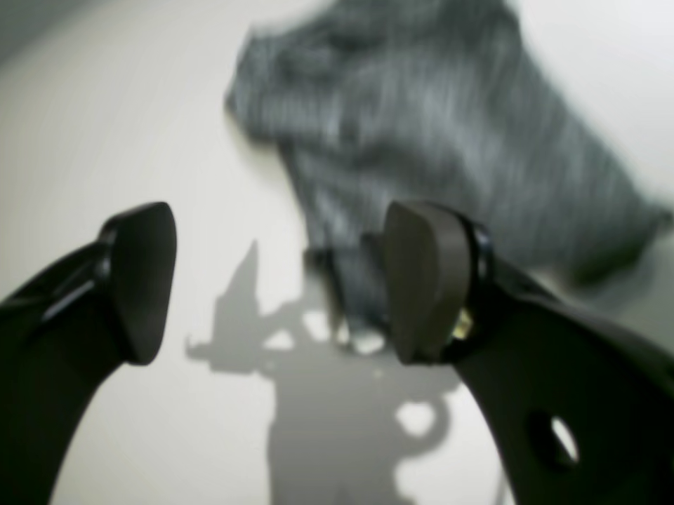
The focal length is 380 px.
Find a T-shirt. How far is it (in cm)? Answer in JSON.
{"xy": [436, 132], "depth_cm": 23.6}
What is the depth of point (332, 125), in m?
0.26
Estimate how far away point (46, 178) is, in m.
0.36
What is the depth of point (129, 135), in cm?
33.4
